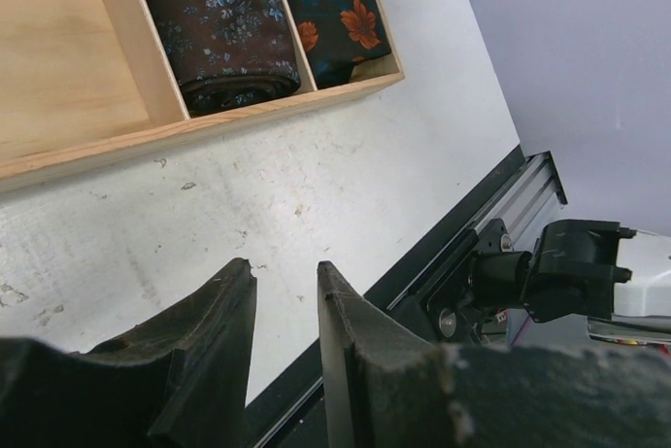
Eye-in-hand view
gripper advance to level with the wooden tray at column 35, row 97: 12 cm
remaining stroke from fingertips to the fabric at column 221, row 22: 17 cm
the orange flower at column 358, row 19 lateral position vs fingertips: 5 cm right
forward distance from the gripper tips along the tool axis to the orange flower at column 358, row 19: 25 cm
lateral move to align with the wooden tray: 15 cm left
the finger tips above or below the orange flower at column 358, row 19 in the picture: below
